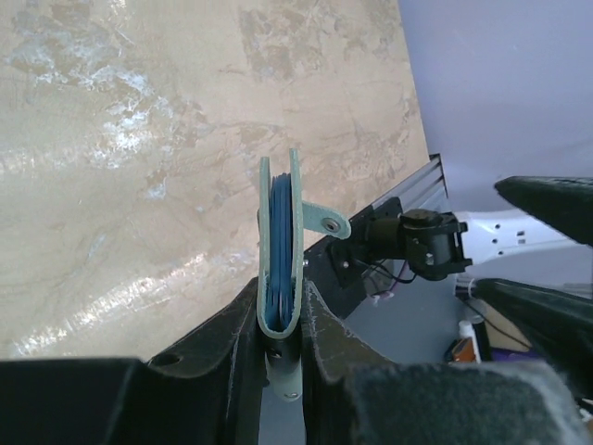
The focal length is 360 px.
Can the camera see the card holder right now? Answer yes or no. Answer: Yes.
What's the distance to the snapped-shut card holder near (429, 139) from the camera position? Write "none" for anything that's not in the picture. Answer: none
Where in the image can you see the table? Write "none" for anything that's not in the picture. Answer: (139, 139)
